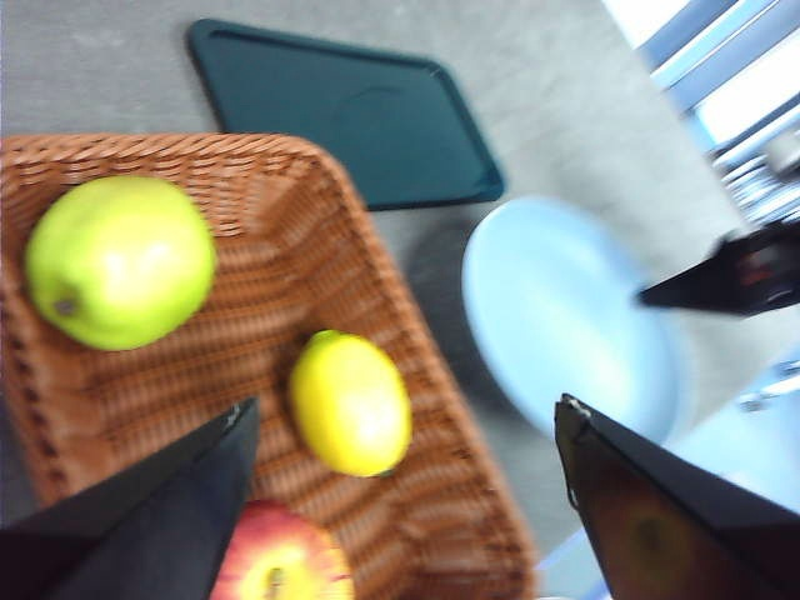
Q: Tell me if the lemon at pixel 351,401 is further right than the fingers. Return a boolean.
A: false
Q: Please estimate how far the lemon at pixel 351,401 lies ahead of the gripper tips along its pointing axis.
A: 0.143 m
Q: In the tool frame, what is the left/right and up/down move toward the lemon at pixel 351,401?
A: 0.030 m left / 0.076 m down
